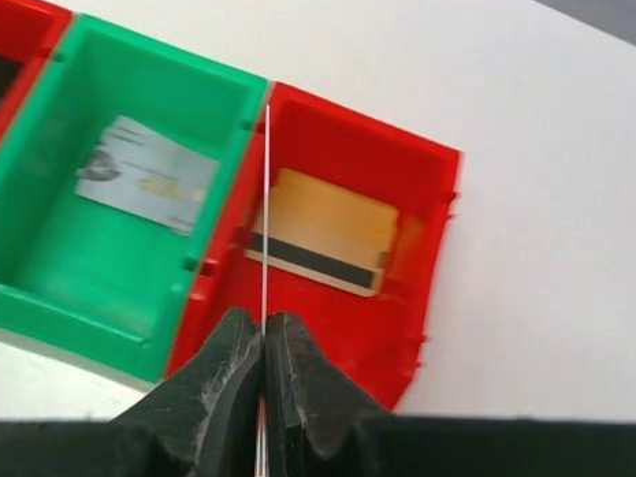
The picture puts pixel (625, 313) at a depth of 43.1cm.
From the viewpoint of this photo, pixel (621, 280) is 44.1cm away.
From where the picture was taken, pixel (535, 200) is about 45.0cm away.
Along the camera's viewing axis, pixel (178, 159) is 39.0cm out.
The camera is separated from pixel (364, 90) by 45.3cm.
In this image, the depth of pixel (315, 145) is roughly 37.0cm.
